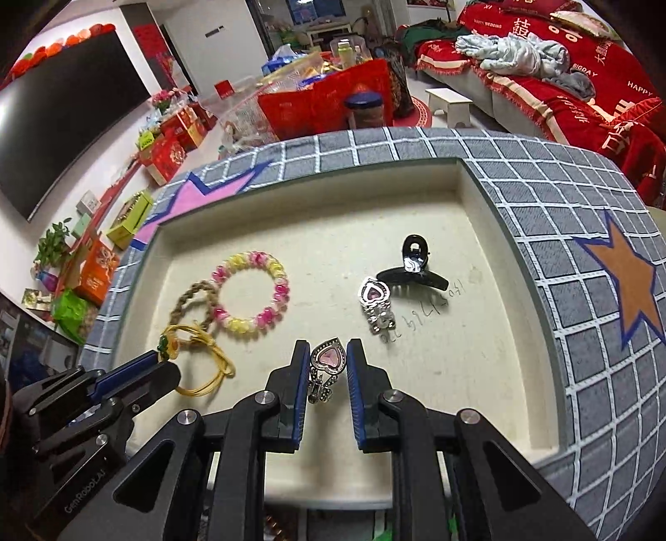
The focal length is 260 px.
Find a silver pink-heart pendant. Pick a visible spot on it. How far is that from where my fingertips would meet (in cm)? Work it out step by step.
Where the fingertips would meet: at (328, 354), depth ≈ 12.9 cm
Silver pink-heart pendant: at (329, 357), depth ≈ 12.6 cm
Ahead = object depth − fingertip depth = 12.6 − 12.9 = -0.3 cm
Right of the fingertips ≈ 0.0 cm
Down from the fingertips ≈ 0.1 cm
Straight-line distance = √(ahead² + right² + down²) = √((-0.3)² + 0.0² + 0.1²) = 0.3 cm
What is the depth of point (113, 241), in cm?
128.2
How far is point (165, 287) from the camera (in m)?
0.214
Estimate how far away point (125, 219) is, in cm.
122.4
